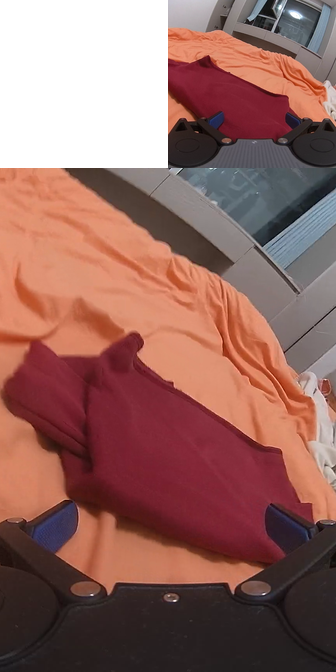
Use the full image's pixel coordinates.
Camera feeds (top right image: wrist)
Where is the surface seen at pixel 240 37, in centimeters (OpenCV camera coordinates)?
(-25.2, -103.7, 197.5)

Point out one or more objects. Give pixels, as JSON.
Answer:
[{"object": "window", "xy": [290, 24]}]

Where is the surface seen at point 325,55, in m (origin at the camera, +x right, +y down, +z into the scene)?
(1.376, -0.571, 1.347)

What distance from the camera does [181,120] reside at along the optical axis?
7.0 centimetres

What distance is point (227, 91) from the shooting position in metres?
0.27

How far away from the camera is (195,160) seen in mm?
32

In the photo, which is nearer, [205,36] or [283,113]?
[283,113]

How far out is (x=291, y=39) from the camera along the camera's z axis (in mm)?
2254

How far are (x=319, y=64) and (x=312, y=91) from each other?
1252 mm

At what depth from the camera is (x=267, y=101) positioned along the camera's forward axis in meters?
0.30

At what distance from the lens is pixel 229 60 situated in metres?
0.60

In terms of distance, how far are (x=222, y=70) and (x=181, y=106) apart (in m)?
0.27

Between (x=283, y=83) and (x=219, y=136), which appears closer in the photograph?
(x=219, y=136)

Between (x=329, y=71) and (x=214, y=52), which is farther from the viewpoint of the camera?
(x=329, y=71)

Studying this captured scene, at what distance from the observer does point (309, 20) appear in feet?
6.20

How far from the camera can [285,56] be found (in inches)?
33.45

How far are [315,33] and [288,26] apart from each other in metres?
0.83

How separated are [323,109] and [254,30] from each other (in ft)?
5.82
